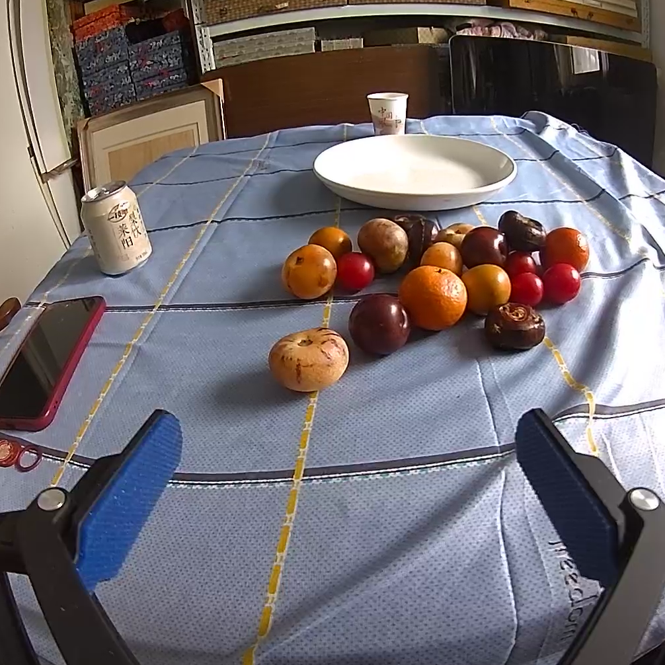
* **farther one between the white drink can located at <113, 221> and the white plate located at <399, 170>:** The white plate
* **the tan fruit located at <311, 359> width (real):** 4.6 cm
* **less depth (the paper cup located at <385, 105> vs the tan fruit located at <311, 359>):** The tan fruit
